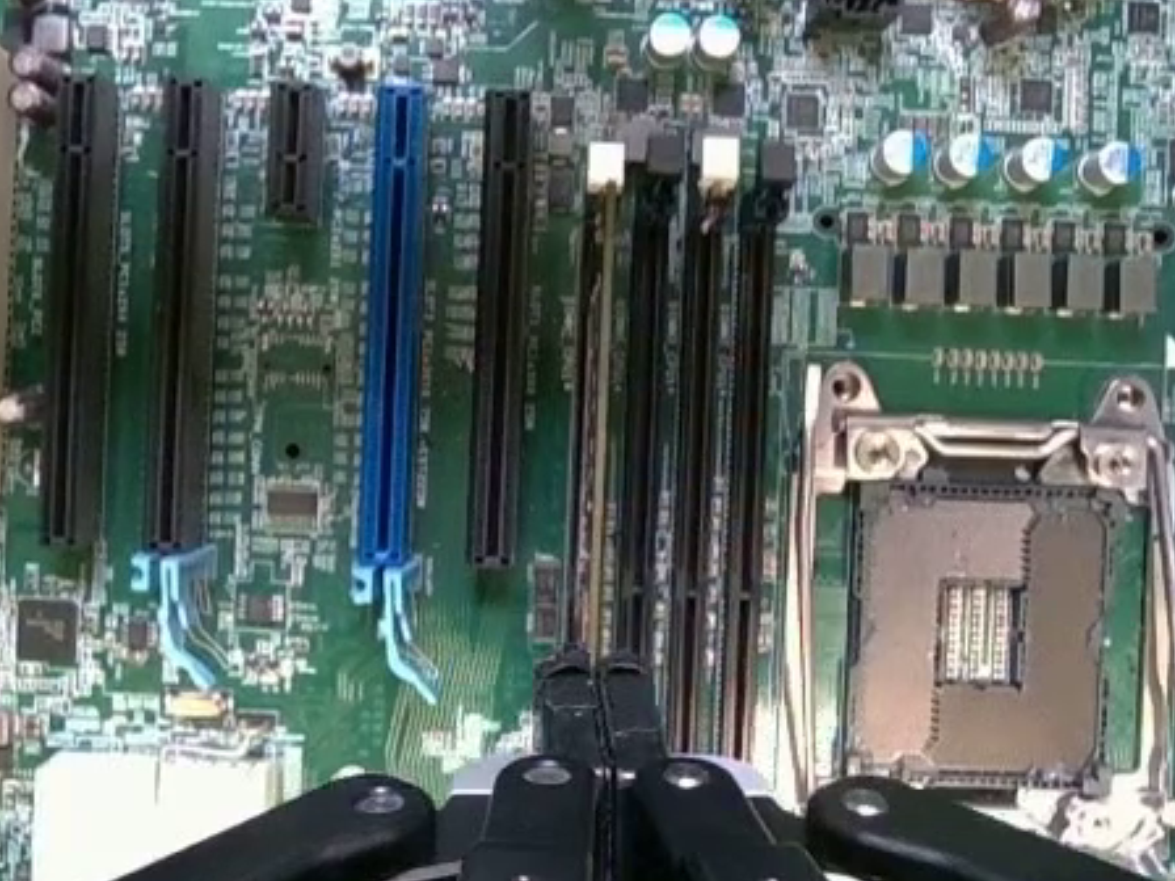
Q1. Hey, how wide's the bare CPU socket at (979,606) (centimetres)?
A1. 4.7 centimetres

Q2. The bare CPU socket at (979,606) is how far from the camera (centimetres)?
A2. 19.9 centimetres

